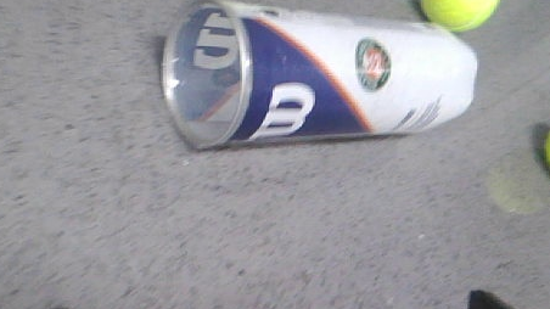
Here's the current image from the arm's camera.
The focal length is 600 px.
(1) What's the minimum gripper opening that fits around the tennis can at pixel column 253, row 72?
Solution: 2.6 inches.
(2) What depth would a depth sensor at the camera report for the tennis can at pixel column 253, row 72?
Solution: 11.0 inches.
